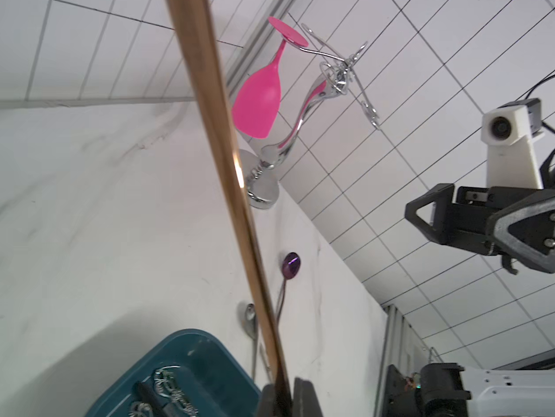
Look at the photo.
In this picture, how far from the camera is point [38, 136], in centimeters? 40.8 cm.
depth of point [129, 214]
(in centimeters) 43.2 cm.
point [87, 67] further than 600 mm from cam Nope.
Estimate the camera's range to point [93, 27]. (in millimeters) 427 mm.
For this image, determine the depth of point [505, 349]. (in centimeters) 71.3 cm.
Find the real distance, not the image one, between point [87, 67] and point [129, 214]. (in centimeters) 22.2 cm.
